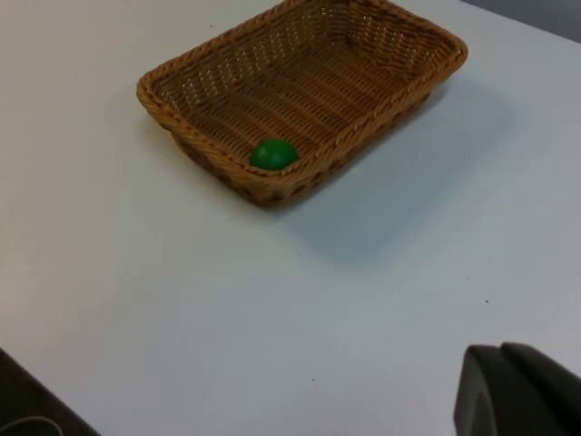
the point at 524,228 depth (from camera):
50.2 cm
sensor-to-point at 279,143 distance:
48.9 cm
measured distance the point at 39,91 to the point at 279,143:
29.1 cm
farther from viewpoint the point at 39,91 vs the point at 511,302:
the point at 39,91
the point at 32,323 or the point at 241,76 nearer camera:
the point at 32,323
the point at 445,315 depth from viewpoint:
44.2 cm
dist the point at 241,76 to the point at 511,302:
35.0 cm
